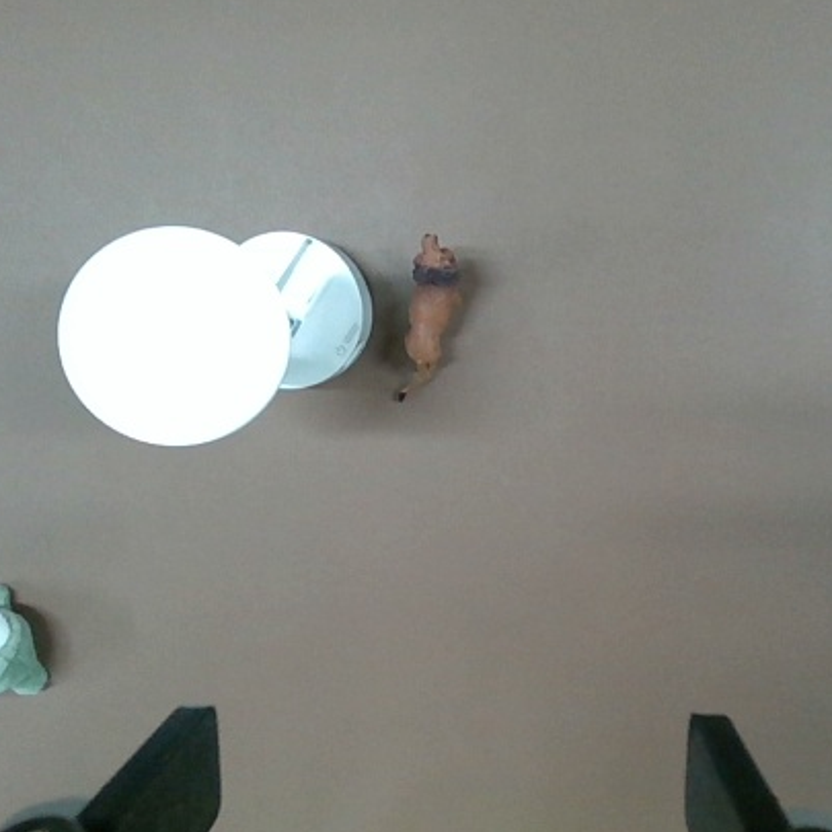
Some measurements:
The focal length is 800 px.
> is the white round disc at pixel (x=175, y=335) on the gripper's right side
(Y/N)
N
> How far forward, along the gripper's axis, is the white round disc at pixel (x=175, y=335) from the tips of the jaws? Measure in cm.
About 26.3 centimetres.
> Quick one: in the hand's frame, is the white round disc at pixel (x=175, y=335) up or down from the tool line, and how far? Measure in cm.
Up: 10.4 centimetres.
